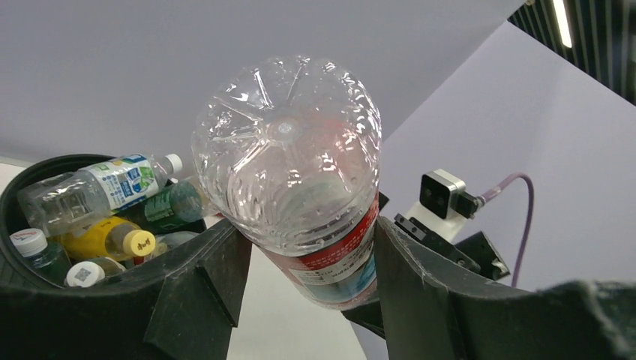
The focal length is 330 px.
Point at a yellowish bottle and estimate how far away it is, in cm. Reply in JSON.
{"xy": [115, 239], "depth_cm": 38.1}
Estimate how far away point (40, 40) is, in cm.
56.4
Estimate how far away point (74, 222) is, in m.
0.39
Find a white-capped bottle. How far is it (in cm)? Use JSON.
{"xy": [286, 139], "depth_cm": 10.1}
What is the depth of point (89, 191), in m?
0.40
